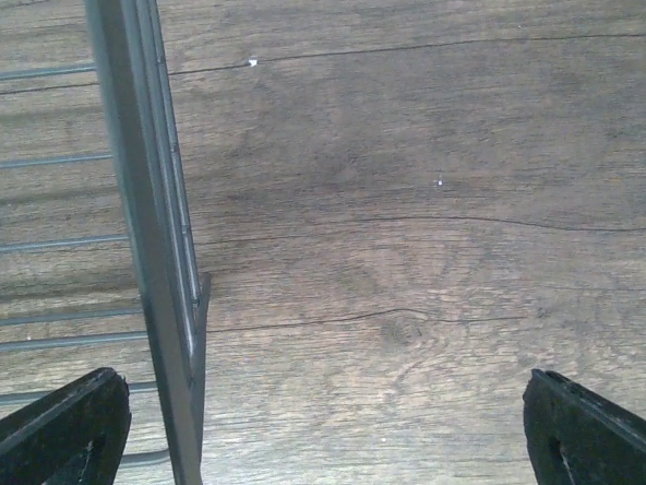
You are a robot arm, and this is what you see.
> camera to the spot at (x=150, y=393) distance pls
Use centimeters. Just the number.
18.3
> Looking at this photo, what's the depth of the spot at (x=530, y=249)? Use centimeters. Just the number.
19.6
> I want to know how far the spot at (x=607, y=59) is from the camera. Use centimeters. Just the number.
20.7
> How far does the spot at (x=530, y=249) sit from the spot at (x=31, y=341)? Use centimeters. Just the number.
22.7
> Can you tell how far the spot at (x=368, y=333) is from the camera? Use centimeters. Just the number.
18.9
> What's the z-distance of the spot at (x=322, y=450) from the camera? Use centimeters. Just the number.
18.3
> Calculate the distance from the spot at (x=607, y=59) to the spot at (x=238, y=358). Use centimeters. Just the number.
22.7
